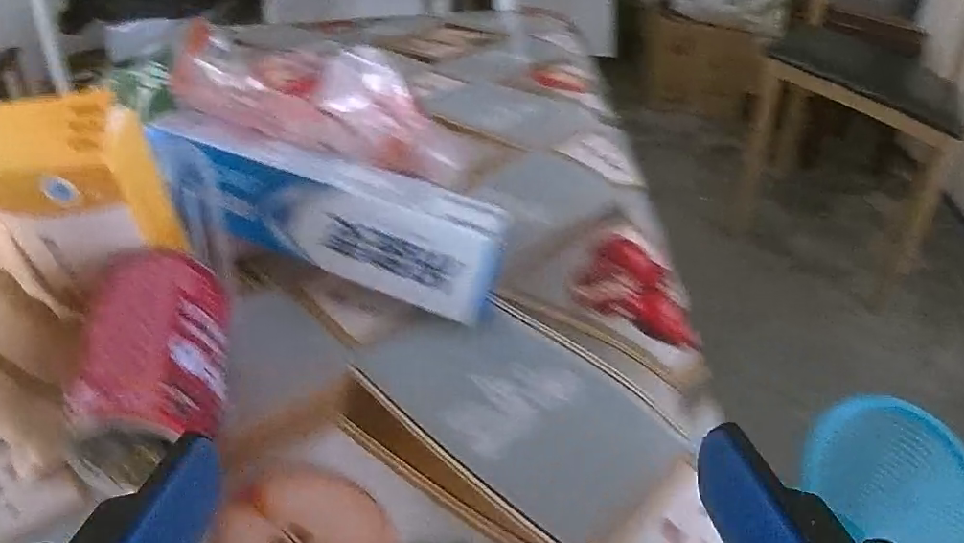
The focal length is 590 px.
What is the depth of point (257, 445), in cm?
23.6
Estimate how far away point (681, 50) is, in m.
1.478
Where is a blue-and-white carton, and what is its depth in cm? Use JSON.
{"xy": [405, 239], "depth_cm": 27.0}
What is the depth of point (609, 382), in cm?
24.9
